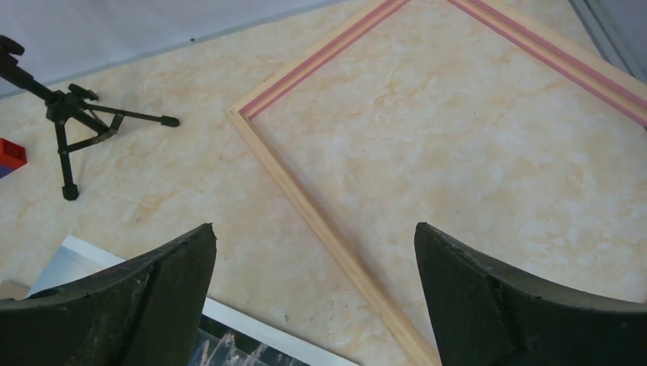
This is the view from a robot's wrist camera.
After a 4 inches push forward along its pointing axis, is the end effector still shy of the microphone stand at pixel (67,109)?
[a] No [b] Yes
b
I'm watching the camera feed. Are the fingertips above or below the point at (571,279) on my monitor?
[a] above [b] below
a
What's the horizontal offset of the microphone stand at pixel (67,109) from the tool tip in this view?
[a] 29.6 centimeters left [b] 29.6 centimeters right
a
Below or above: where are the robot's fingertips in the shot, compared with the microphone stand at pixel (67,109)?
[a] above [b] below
b
